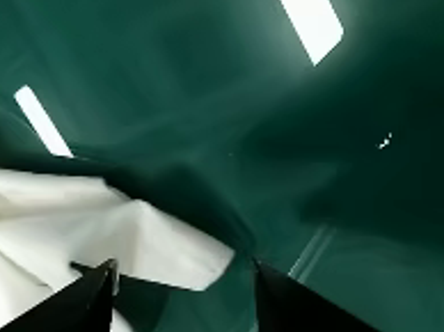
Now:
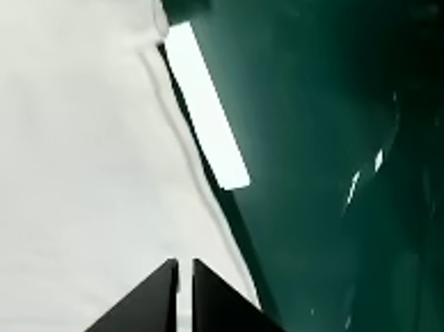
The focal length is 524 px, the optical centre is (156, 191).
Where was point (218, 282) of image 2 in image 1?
on the gripper
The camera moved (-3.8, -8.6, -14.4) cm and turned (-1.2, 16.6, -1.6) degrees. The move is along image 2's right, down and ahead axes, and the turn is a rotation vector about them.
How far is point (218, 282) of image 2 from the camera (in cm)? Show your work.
Same point in image 1: it moves with the camera, so can't triangulate
Depth ≈ 14.2 cm
